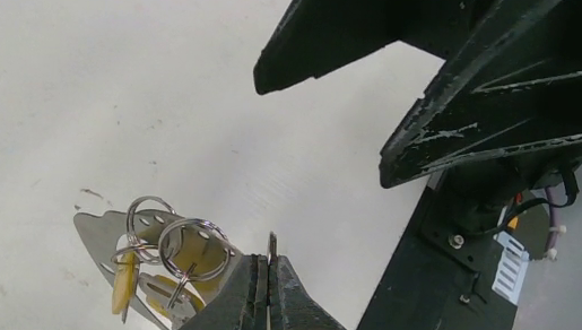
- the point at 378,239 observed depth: 0.446 m
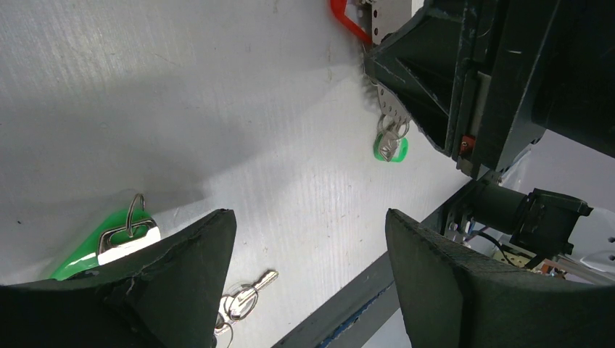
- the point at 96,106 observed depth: 0.113 m
